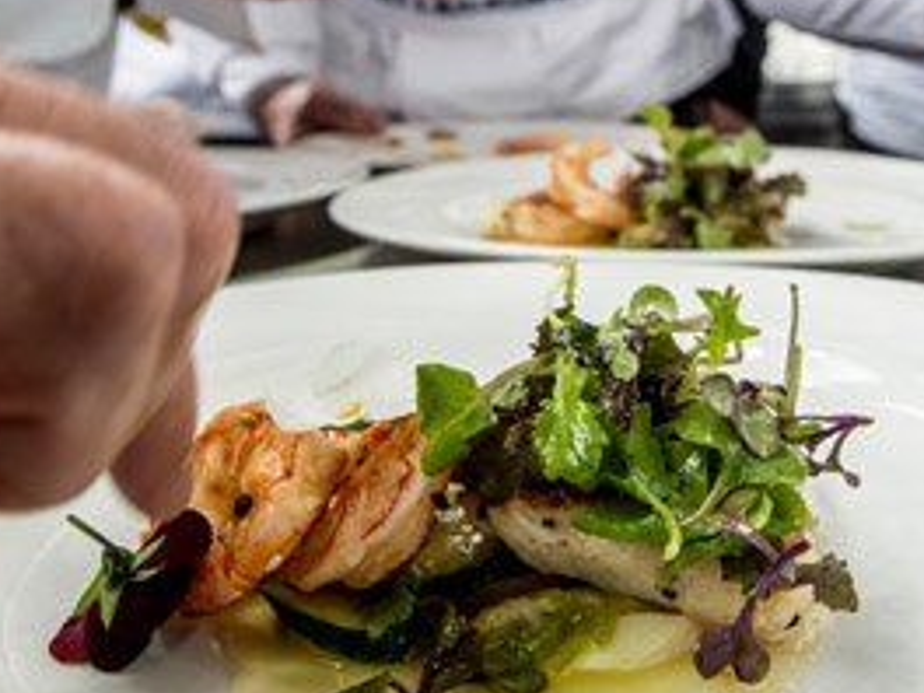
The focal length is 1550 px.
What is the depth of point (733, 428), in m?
0.340
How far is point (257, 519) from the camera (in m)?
0.332
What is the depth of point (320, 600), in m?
0.332
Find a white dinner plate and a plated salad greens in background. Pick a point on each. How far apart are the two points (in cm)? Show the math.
White dinner plate: at (810, 239), depth ≈ 61.1 cm
Plated salad greens in background: at (659, 194), depth ≈ 60.5 cm
Gap across the image ≈ 6.3 cm
Depth gap = 61.1 - 60.5 = 0.6 cm
Total distance = √(gap across the image² + depth gap²) = √(6.3² + 0.6²) = 6.3 cm
